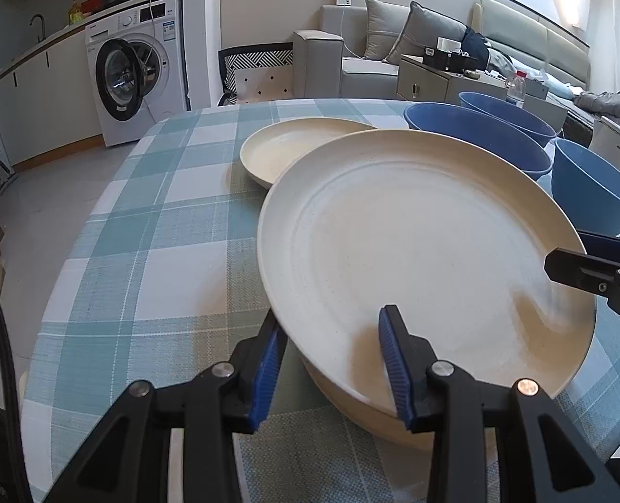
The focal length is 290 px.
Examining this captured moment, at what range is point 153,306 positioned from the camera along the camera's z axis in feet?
0.650

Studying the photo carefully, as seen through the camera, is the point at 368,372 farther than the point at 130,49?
No

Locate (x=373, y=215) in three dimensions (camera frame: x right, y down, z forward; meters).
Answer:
(0.038, -0.022, 0.172)

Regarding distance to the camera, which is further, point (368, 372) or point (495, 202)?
point (495, 202)

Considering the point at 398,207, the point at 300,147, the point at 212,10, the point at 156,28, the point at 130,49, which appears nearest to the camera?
the point at 398,207

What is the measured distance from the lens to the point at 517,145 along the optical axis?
0.872ft

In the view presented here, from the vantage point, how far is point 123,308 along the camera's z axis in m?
0.195

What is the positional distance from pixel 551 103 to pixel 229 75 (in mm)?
2001

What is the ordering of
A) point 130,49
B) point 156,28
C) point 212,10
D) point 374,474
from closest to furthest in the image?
point 374,474 < point 130,49 < point 156,28 < point 212,10

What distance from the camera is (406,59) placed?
38.50 inches

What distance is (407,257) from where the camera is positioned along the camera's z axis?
15.5 centimetres

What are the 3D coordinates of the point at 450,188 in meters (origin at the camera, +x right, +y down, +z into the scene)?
(0.099, -0.044, 0.187)

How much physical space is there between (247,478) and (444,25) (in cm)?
196.4

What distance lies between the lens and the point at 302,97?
1365mm

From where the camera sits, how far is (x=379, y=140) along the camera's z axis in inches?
7.63

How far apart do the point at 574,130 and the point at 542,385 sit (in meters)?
1.858

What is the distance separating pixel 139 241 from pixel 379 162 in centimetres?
22.7

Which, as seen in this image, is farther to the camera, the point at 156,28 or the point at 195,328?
the point at 156,28

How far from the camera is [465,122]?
30.1 centimetres

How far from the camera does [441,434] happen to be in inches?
2.10

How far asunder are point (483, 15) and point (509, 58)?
1.976ft

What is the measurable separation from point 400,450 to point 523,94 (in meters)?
1.047

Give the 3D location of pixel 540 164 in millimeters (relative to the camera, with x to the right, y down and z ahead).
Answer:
(243, -91, 228)
